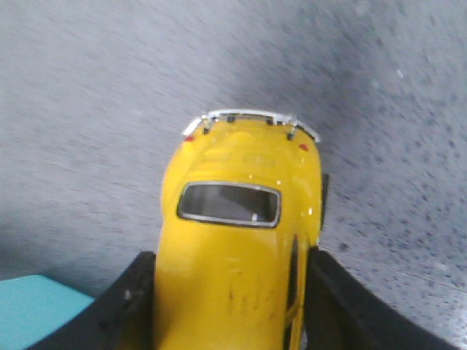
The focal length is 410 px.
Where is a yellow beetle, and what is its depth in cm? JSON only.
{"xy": [242, 184], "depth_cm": 10.2}
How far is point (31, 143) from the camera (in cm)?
29.9
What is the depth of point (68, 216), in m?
0.29
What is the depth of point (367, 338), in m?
0.08
